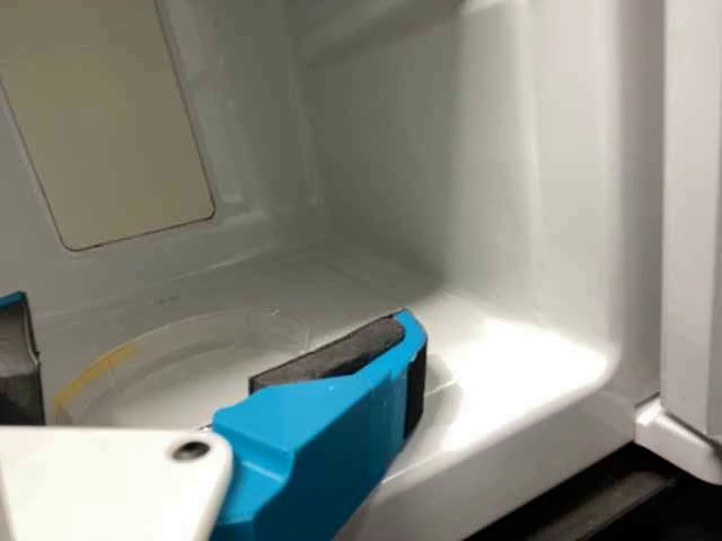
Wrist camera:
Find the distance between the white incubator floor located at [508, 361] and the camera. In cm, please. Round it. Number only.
20
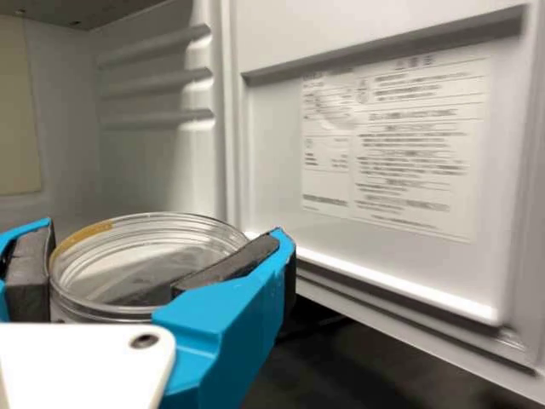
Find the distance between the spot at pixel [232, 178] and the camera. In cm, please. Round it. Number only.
42
